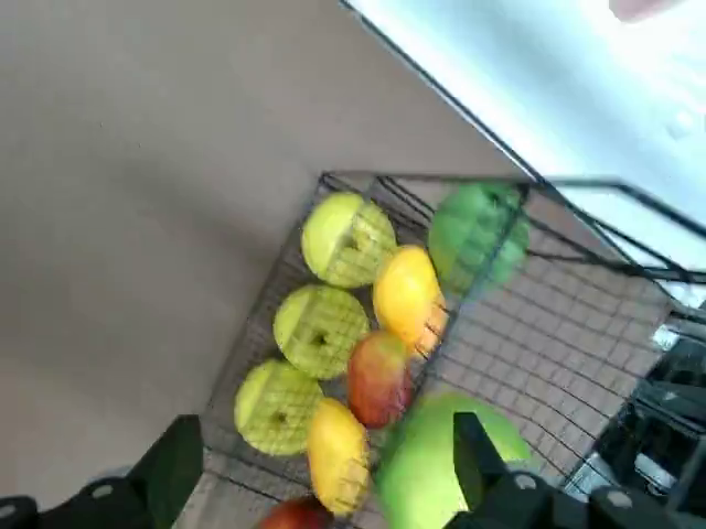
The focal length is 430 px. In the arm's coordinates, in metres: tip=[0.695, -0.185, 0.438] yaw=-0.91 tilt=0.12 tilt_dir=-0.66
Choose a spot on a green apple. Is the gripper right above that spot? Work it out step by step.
Green apple: at (349, 241)
Going straight down, the gripper lands at: (312, 286)
Gap right in the picture: about 0.041 m
Gap up in the picture: about 0.054 m
Picture right, in the arm's axes = (cos(yaw), sin(yaw)) = (cos(-0.91), sin(-0.91)) = (0.614, -0.790)
Picture up, in the arm's axes = (-sin(yaw), cos(yaw)) = (0.790, 0.614)
Move = gap right * picture right + gap up * picture up = 0.041 * (0.614, -0.790) + 0.054 * (0.790, 0.614) = (0.068, 0.001) m
Target = tip + move = (0.695, -0.185) + (0.068, 0.001) = (0.763, -0.184) m
Distance to move = sqrt(0.068^2 + 0.001^2) = 0.068 m
Lined up (within 0.02 m)? 0.068 >= 0.02, so no
